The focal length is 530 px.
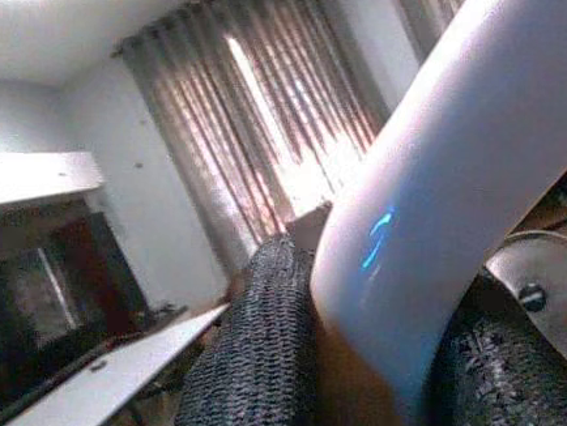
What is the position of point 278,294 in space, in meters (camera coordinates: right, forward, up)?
(-0.001, 0.071, -0.011)

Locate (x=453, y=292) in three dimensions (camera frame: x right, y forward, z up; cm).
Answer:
(2.2, 6.7, -1.0)

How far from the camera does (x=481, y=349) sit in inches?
2.39

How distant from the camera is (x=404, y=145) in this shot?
6.7 cm

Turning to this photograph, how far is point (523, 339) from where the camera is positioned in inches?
2.38

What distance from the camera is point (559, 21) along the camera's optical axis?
0.061 m

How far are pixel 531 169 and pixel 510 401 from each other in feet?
0.094

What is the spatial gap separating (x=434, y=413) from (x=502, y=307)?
0.016 metres

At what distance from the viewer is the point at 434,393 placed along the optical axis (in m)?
0.067

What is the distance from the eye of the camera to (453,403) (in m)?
0.061

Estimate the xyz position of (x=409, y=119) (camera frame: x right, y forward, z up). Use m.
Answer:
(0.016, 0.068, 0.012)

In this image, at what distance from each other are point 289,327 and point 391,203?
20mm

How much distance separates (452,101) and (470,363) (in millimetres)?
32

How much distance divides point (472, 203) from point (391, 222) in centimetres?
1.0

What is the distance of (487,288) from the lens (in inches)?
2.74

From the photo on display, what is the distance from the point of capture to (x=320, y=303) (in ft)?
0.232

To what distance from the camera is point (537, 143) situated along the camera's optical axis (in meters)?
0.064
